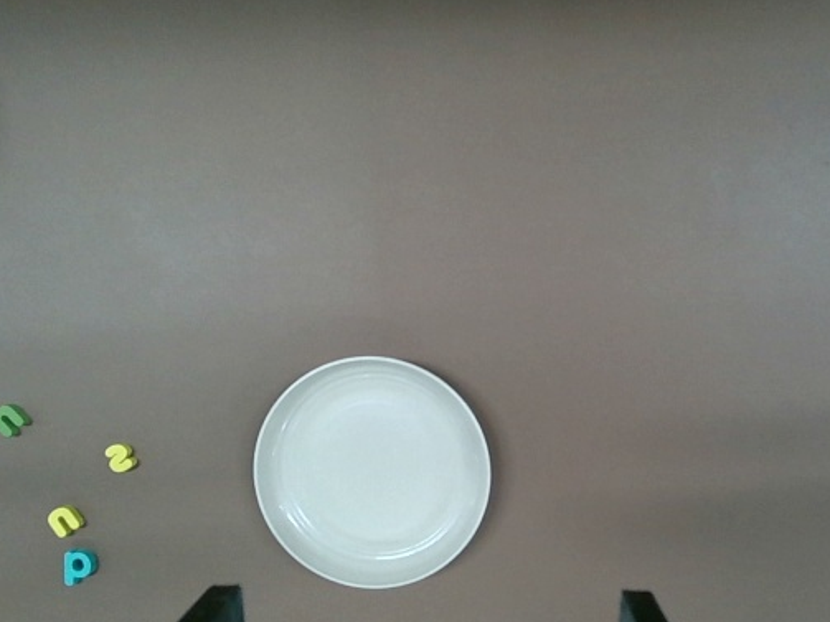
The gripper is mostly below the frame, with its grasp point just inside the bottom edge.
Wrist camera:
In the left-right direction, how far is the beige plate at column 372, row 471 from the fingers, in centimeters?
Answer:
To line the gripper up with the beige plate at column 372, row 471, it needs to move 8cm left.
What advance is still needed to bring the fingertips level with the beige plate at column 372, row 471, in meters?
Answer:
Moving straight along its axis, the tool tip reaches the level of the beige plate at column 372, row 471 after 0.38m.
